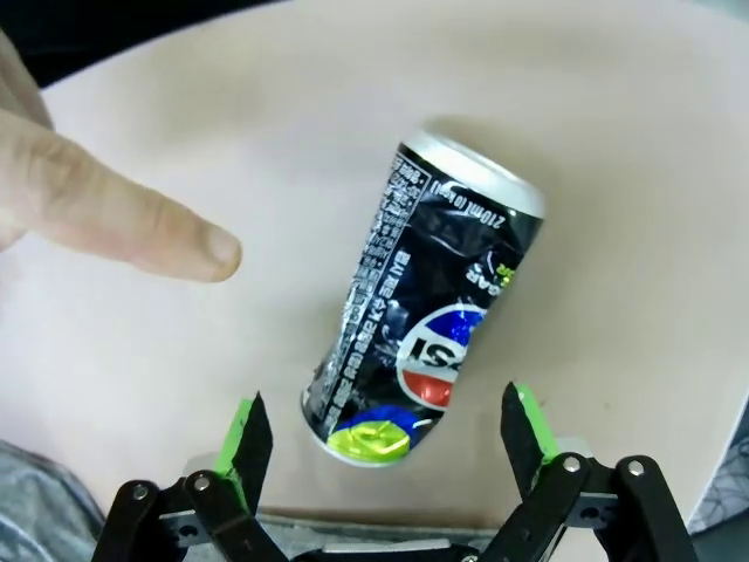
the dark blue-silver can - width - 4 centimeters
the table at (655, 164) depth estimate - 14 centimeters
